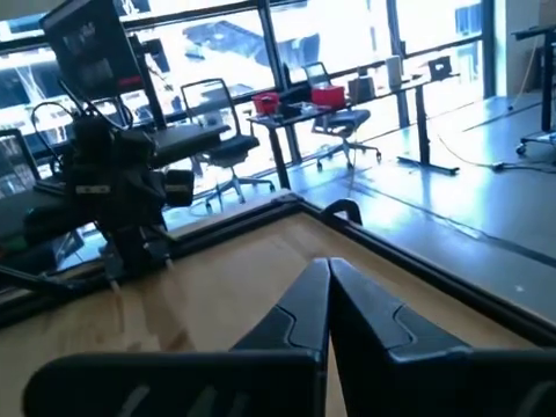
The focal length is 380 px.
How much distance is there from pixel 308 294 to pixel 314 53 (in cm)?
447.9

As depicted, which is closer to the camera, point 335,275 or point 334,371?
point 335,275

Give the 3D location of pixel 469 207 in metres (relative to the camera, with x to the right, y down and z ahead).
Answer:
(1.328, -0.004, 2.541)

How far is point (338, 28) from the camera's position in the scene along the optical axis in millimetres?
4227

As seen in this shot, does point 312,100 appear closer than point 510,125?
Yes

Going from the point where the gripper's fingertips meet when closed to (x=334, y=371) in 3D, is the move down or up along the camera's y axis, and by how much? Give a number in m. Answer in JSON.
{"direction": "down", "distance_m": 0.166}

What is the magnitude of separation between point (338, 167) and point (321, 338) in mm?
4035

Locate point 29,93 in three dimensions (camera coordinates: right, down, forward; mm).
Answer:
(-2154, -999, 3320)

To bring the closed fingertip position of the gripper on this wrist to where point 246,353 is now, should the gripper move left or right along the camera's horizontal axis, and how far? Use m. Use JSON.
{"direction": "left", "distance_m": 0.018}

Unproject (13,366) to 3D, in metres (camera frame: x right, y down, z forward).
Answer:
(-0.394, 0.236, 0.569)

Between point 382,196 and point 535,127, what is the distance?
2024 millimetres

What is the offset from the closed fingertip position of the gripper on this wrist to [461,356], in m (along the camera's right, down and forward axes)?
(0.004, -0.004, -0.071)

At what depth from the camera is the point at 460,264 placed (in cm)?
199.8

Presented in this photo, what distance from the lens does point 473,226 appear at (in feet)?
7.57

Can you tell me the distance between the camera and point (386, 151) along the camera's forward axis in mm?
4082

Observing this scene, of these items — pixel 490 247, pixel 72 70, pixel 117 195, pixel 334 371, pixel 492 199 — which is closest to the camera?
pixel 334 371

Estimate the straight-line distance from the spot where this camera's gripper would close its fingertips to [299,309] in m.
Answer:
0.04

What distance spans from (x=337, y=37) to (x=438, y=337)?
4.67m

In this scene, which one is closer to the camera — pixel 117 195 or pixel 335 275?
pixel 335 275

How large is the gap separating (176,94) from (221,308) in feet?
11.37

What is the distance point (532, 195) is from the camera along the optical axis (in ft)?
8.24

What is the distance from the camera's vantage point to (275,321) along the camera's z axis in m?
0.07

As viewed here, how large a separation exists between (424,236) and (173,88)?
8.946 ft

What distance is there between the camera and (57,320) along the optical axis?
66.7 centimetres

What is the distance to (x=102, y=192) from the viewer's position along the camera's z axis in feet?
1.91

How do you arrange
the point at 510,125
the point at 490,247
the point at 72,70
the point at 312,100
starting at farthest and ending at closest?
the point at 510,125 > the point at 312,100 > the point at 490,247 > the point at 72,70

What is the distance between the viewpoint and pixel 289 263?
0.67 metres
